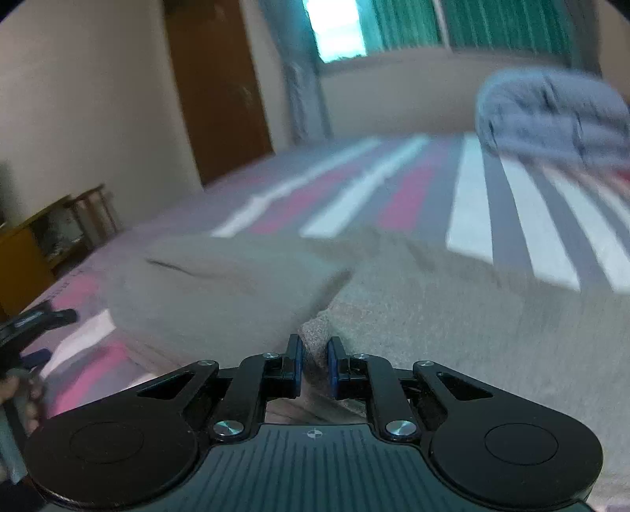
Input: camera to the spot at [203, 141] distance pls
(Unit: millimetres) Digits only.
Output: 2028
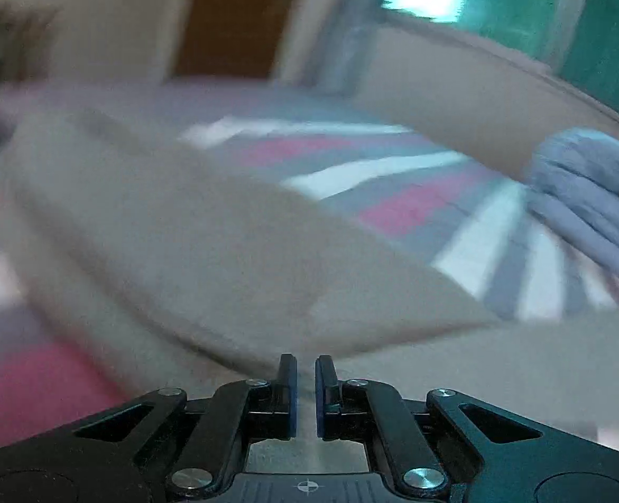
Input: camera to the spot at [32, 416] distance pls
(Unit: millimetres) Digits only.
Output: 127
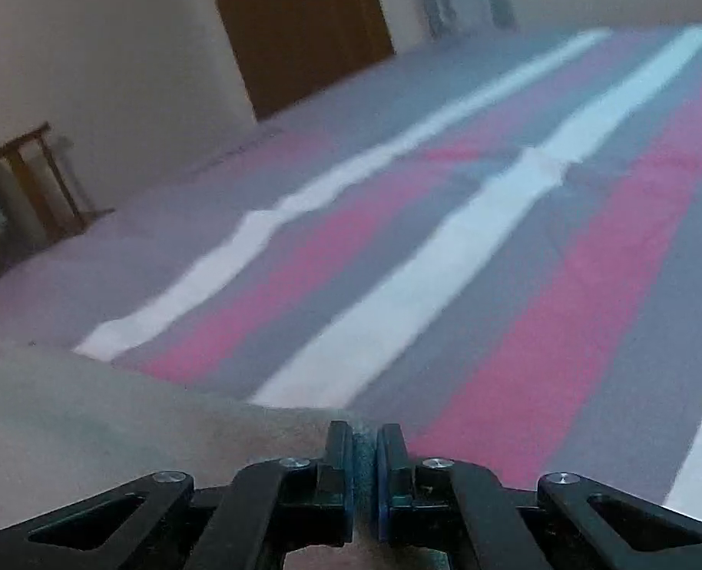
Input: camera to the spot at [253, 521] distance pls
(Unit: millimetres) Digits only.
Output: 75
